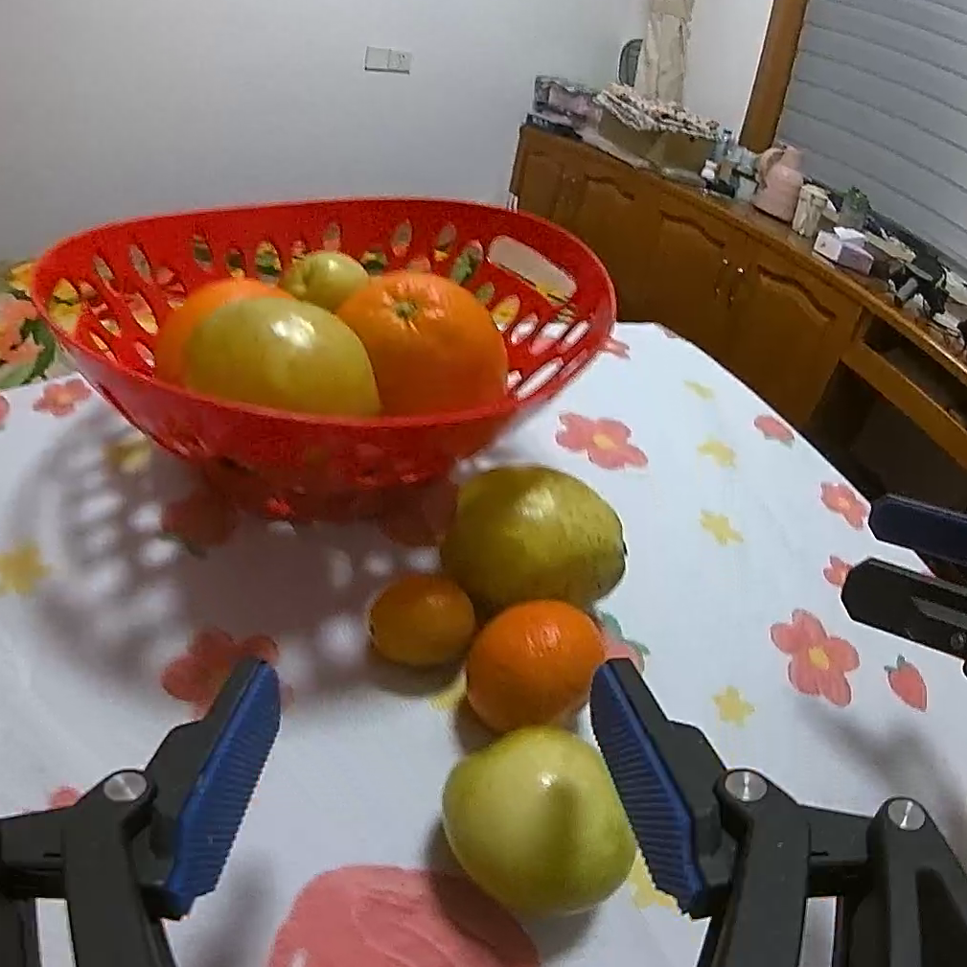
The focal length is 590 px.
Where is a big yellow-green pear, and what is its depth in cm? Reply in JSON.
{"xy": [533, 538], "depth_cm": 19.2}
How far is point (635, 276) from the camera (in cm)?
169.6
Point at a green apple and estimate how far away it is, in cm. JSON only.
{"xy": [538, 820], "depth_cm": 12.8}
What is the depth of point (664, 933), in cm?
14.3
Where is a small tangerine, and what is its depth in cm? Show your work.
Position in the image: (423, 619)
Opposite edges: (423, 574), (423, 670)
Size in the image = 670 − 574 = 96 px
Real size ≈ 3.3 cm
Depth = focal length × real size ÷ size in the image = 590 × 3.3 ÷ 96 = 20.3 cm
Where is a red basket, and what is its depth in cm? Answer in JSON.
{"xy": [349, 445], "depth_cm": 16.5}
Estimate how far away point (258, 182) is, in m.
1.77
